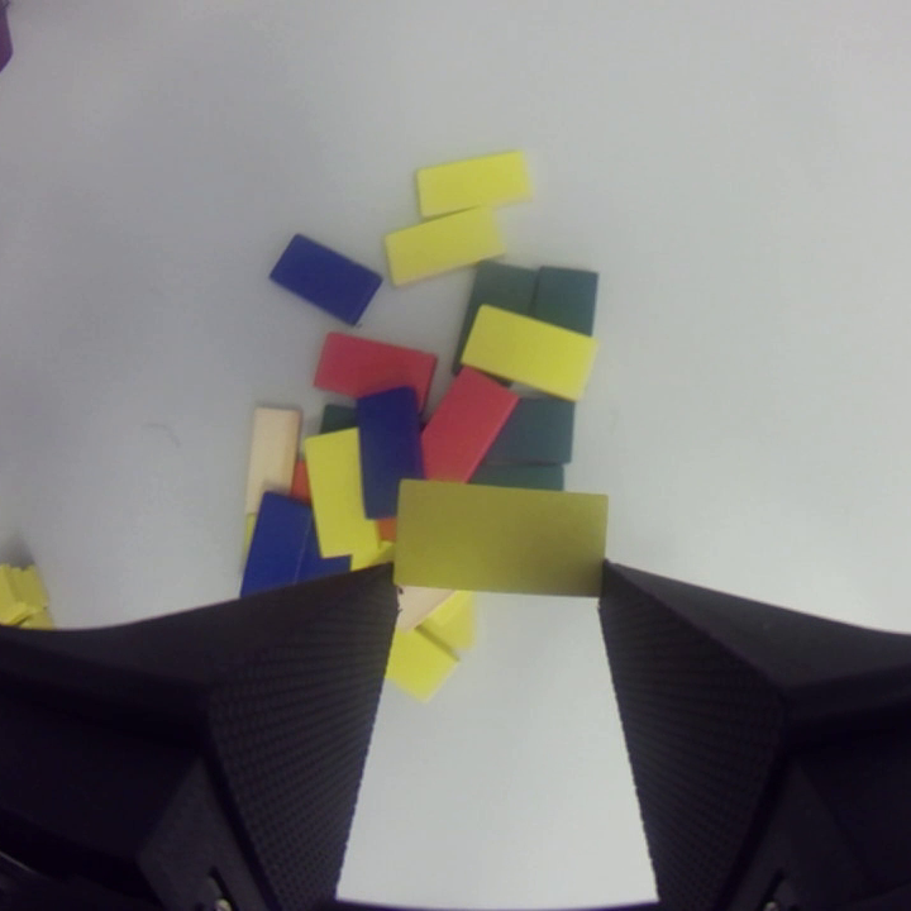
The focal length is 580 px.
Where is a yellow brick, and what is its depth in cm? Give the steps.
Pixel: (524, 349)
Opposite edges: (470, 332), (590, 372)
Apparent size = √((590 - 470)² + (372 - 332)²) = 126 px
Actual size ≈ 4.2 cm
Distance from the camera = focal length · actual size / apparent size = 580 · 4.2 / 126 = 19.3 cm
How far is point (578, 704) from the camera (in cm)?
18.9
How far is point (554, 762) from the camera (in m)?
0.187
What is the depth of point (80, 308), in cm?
22.2
